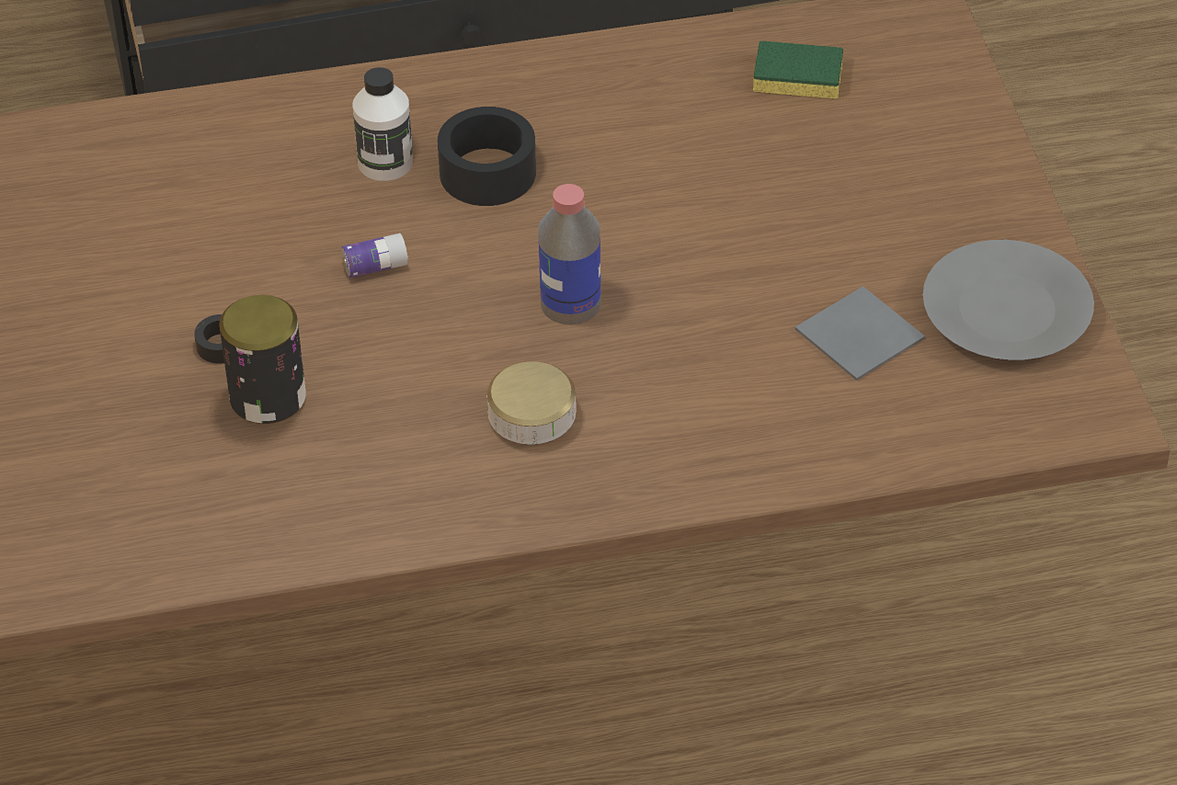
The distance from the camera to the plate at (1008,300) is 3.01 m.
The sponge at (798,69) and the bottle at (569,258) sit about 0.44 m from each other.
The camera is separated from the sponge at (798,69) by 3.22 m.
